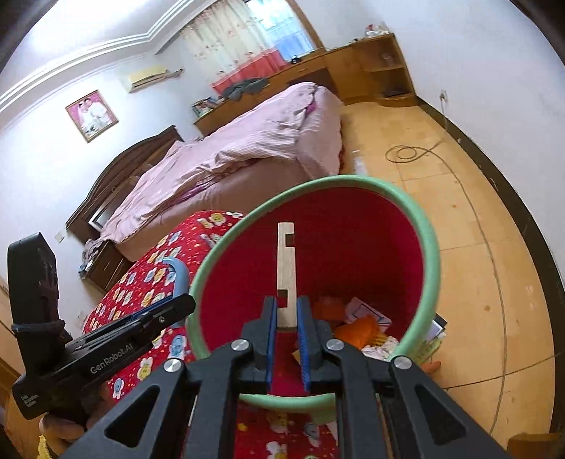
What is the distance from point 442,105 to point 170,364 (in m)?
1.793

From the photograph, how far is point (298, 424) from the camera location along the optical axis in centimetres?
16.8

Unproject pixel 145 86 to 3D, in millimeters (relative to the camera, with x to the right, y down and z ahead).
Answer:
(-2083, -2237, 2393)

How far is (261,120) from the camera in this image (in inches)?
47.41

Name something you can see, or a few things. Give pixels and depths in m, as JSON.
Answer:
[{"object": "wooden strip", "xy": [286, 270], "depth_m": 0.132}]

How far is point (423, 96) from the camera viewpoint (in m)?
1.406

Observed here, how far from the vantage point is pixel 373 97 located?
2.172m

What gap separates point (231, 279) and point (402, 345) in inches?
8.38

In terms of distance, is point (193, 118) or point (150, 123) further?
point (193, 118)

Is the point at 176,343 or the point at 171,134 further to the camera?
the point at 171,134

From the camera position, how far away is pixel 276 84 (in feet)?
8.563

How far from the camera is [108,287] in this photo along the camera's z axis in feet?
4.875

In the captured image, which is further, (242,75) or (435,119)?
(242,75)

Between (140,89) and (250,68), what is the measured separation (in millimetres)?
1695

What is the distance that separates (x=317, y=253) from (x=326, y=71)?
295.2 centimetres

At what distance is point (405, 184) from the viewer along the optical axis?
1.030 metres

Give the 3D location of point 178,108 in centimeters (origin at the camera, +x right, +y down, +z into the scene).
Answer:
(-171.0, -203.7, 298.7)

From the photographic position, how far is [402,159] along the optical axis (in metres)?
1.194
